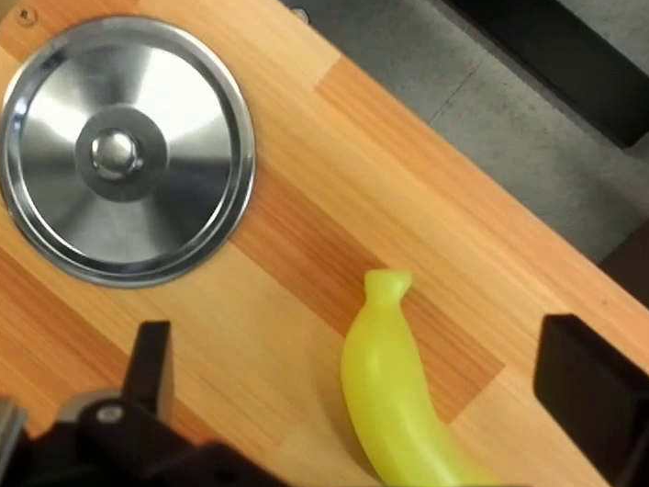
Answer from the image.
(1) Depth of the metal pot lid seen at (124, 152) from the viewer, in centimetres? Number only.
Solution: 24.7
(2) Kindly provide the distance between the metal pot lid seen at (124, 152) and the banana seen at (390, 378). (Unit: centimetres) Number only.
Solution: 12.7
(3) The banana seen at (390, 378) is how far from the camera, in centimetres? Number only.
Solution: 23.7
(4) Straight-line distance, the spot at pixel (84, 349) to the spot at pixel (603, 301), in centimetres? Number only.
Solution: 19.5
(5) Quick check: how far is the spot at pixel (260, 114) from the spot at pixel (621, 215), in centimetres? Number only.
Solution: 74.9
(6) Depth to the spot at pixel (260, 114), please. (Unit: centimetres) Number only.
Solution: 24.9
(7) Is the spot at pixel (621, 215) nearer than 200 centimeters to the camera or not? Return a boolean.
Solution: True
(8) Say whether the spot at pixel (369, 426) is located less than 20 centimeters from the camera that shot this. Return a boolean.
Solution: False
